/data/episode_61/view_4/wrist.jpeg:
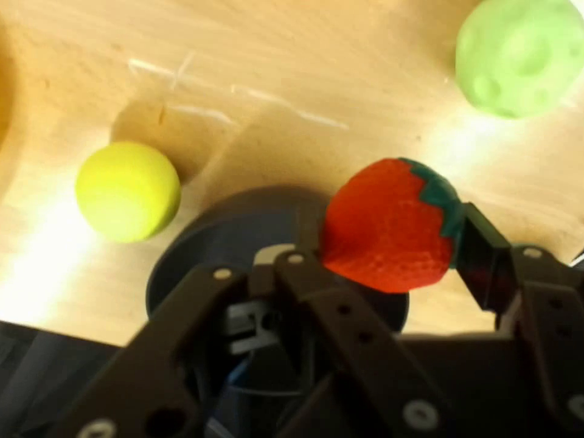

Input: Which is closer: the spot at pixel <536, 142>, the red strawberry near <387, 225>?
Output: The red strawberry near <387, 225>.
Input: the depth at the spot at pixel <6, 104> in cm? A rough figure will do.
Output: 29 centimeters.
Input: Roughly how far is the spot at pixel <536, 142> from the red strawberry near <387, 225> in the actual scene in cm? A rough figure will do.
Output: 20 centimeters.
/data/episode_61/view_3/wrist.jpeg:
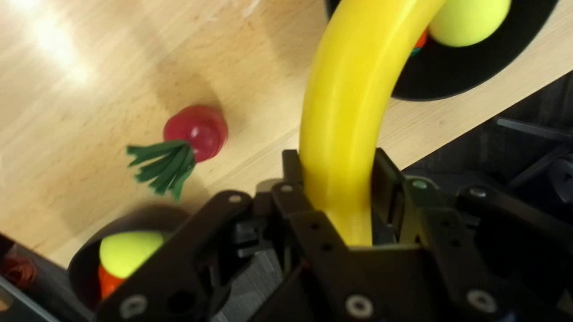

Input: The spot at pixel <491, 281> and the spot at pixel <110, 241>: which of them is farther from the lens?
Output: The spot at pixel <110, 241>.
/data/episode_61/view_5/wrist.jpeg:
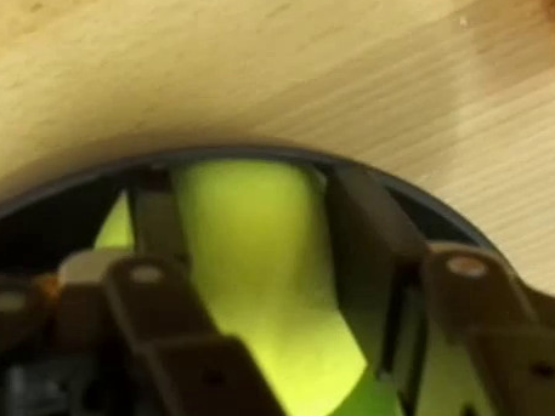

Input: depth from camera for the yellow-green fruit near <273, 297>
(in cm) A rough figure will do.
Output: 16 centimeters.
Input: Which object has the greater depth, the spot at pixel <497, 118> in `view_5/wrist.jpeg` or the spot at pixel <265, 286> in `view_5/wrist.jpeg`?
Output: The spot at pixel <497, 118> in `view_5/wrist.jpeg`.
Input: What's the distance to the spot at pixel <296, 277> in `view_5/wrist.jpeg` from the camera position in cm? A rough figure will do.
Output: 16 centimeters.
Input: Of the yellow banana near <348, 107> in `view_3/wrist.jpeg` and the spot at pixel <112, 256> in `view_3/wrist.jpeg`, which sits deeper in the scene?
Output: The spot at pixel <112, 256> in `view_3/wrist.jpeg`.
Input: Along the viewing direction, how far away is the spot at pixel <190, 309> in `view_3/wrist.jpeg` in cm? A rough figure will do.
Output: 8 centimeters.
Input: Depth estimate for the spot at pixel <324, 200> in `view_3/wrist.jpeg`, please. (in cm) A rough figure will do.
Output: 14 centimeters.
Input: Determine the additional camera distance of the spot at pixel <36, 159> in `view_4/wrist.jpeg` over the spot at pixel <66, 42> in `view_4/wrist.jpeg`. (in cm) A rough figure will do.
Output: 4 centimeters.
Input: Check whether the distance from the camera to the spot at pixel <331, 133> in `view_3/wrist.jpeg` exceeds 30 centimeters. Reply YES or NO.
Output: NO.
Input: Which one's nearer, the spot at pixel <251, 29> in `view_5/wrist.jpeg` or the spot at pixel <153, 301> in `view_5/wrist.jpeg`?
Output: The spot at pixel <153, 301> in `view_5/wrist.jpeg`.
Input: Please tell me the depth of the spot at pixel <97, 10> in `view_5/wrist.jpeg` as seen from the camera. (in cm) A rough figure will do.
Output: 19 centimeters.
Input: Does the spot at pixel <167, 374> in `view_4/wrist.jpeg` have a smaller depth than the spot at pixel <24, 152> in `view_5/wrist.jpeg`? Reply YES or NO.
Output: YES.
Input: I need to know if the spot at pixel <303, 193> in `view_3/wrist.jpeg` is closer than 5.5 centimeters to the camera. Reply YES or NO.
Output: NO.
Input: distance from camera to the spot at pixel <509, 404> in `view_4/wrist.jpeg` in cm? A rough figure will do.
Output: 7 centimeters.
